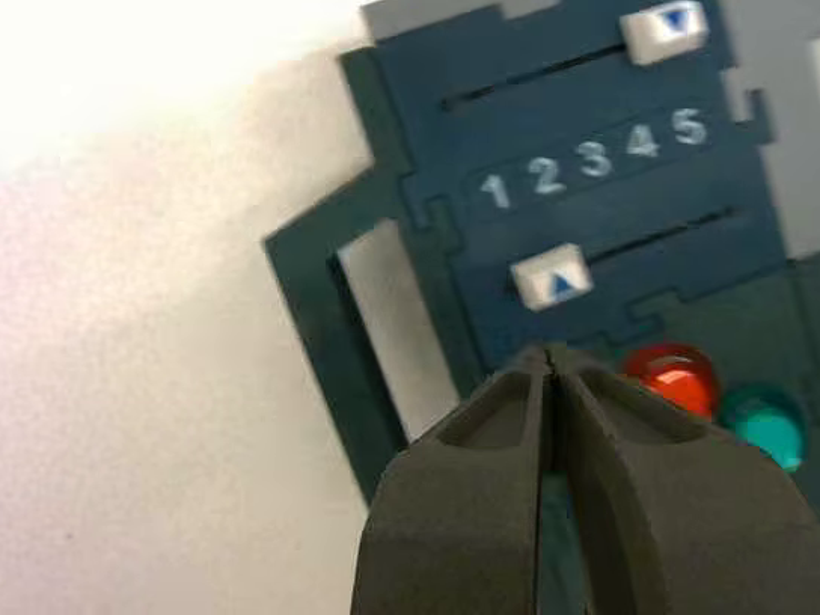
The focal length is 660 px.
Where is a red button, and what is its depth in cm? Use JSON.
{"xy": [674, 379], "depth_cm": 19.0}
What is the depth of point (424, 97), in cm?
18.0
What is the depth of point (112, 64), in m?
0.250
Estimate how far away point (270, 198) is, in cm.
26.2
